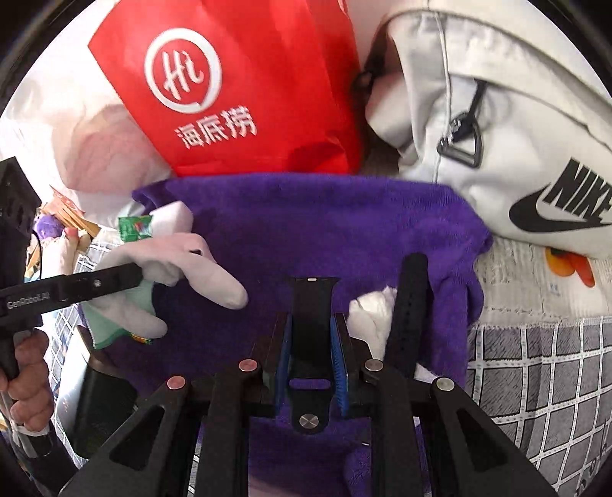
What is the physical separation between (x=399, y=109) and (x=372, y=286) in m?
0.135

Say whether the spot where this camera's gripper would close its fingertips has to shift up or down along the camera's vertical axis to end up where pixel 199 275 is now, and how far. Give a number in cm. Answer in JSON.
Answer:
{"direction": "up", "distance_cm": 2.6}

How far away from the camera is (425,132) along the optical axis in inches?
5.49

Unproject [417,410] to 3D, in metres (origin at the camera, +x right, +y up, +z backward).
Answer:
(0.037, -0.052, -0.063)

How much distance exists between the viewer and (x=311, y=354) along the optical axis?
10.8 cm

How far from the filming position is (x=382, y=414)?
0.055 meters

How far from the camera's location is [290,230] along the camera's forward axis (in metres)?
0.200

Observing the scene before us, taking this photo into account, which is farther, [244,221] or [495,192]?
[244,221]

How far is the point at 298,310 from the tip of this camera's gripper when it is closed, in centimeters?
1.4

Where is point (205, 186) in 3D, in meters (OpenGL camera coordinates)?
(-0.114, 0.080, -0.229)

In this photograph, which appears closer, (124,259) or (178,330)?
(124,259)

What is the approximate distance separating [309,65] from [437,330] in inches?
7.10

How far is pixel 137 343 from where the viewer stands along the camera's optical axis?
0.172 meters

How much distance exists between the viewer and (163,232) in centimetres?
19.5

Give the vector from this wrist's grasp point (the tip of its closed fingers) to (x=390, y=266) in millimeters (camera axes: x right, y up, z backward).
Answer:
(56, 32, -32)

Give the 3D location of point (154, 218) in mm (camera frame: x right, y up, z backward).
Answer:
(-159, 42, -199)

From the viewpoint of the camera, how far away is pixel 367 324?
0.132 m

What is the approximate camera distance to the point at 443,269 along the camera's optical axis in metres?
0.129

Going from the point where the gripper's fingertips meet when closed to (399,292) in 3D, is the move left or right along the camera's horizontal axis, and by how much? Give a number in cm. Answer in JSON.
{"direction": "right", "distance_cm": 5.6}

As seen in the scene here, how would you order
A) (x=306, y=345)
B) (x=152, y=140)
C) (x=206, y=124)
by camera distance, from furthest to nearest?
(x=152, y=140)
(x=206, y=124)
(x=306, y=345)

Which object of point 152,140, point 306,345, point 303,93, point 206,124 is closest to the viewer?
point 306,345

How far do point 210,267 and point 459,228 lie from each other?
0.167 meters

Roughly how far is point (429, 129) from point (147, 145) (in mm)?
328

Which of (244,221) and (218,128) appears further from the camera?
(244,221)

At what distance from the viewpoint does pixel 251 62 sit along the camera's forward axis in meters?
0.114

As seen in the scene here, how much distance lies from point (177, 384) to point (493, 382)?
0.173 m

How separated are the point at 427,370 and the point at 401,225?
105 mm
